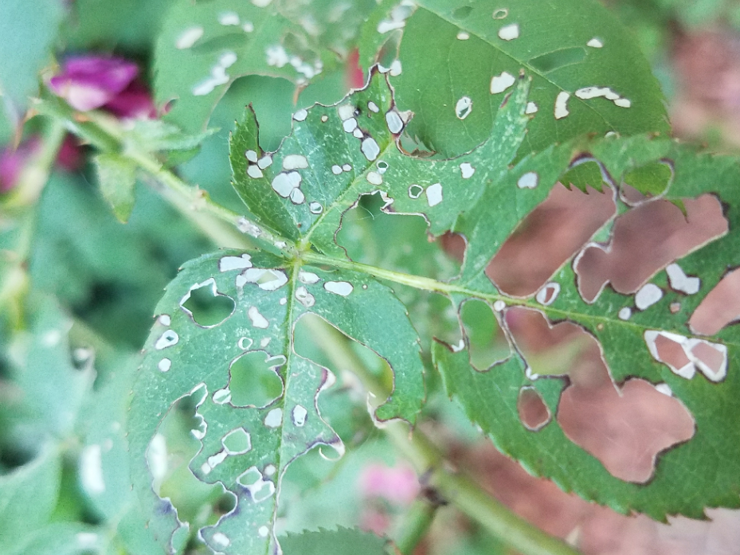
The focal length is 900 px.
* **the green leaflet seen at x=279, y=421 camera range (inches):** 3.6
* **the green stem seen at x=504, y=519 distance from viewpoint (inches):** 4.5
* **the thorny stem seen at x=165, y=179 observed depth (inches):** 4.1
* **distance from camera to the spot at pixel x=25, y=339 (inches):** 5.6
* **the spot at pixel x=385, y=340 distance from viewpoint (inches):** 3.8
* **the spot at pixel x=5, y=404 range from camera (inches):** 6.6
* **dist the thorny stem seen at x=165, y=179 to the green leaflet seen at x=279, y=421 (inches):** 1.2
